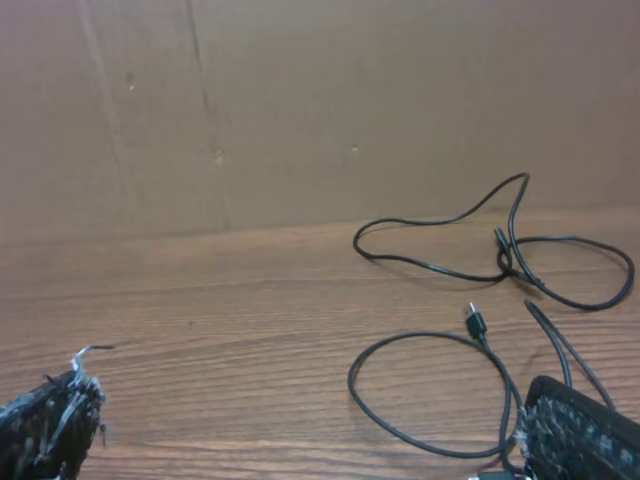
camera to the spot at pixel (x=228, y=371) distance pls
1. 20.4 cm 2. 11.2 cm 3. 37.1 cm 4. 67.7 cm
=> 3. 37.1 cm
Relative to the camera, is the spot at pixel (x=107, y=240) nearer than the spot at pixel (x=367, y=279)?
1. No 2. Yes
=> 1. No
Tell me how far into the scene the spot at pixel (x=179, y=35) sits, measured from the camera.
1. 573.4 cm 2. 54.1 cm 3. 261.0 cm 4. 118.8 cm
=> 2. 54.1 cm
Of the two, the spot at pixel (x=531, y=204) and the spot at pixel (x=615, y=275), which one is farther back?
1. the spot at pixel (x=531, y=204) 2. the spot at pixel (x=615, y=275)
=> 1. the spot at pixel (x=531, y=204)
